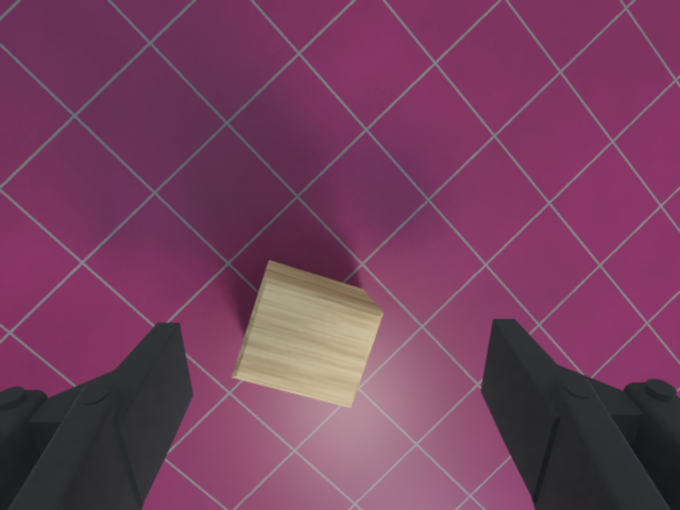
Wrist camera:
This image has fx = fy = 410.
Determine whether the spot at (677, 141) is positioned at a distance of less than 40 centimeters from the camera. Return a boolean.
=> True
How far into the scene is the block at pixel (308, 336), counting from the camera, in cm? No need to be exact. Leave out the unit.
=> 13
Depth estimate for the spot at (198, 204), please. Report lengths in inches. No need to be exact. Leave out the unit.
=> 6
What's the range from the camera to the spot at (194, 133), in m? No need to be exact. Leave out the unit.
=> 0.15
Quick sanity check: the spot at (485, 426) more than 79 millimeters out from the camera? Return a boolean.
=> True
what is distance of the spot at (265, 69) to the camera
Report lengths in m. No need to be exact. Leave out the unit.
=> 0.15
